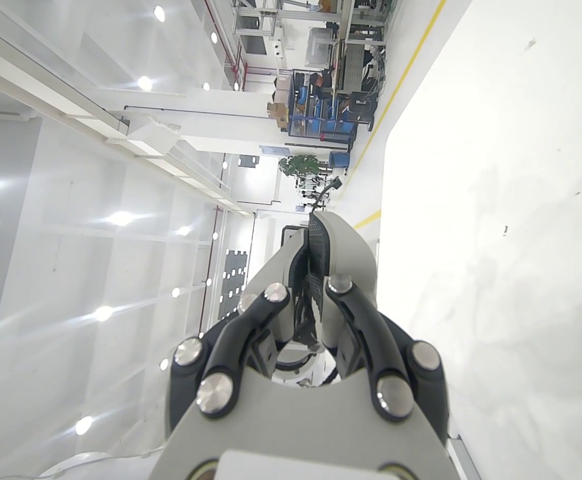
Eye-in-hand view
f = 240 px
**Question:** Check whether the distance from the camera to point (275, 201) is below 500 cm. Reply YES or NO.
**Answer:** NO.

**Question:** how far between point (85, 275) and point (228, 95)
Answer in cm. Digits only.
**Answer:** 465

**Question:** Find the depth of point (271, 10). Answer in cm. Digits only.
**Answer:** 338

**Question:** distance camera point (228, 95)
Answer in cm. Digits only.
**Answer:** 507

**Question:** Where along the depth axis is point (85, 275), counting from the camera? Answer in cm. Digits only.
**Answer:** 492

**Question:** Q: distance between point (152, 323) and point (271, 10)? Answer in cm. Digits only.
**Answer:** 710

